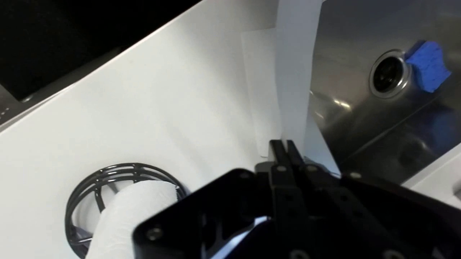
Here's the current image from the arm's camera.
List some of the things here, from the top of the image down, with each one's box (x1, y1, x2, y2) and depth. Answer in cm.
- stainless steel sink: [309, 0, 461, 183]; 66.0 cm
- blue sponge: [406, 41, 451, 93]; 63.8 cm
- black wire basket: [65, 163, 187, 259]; 36.7 cm
- white paper towel roll: [86, 181, 177, 259]; 30.6 cm

